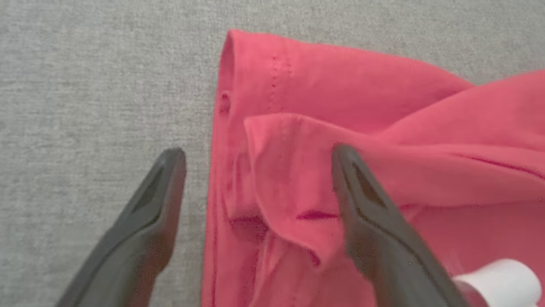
Q: In this picture, how far from the camera is the spot at (x=0, y=133) in mm? Tell me briefly.
A: Close to 107 millimetres.
Q: What distance is the spot at (x=535, y=269) from the camera at in mm? Tell me briefly.
A: The camera is 132 millimetres from the spot at (x=535, y=269).
Q: From this vantage point, how far off is the spot at (x=400, y=86) in mm? Tell me briefly.
A: The camera is 130 millimetres from the spot at (x=400, y=86).
Q: Compute the depth of the spot at (x=139, y=47) in camera coordinates. Give it in mm. Tell me briefly.
A: That's 133 millimetres.
Q: So how far away from us is the spot at (x=429, y=205) in this picture in mm? Tell me briefly.
A: 119 millimetres or so.
Q: Depth of the spot at (x=262, y=91) from the viewer in mm? Tell me briefly.
A: 115 millimetres or so.
Q: What's the range from the camera to the spot at (x=290, y=53) in mm? Tell me briefly.
A: 119 millimetres or so.
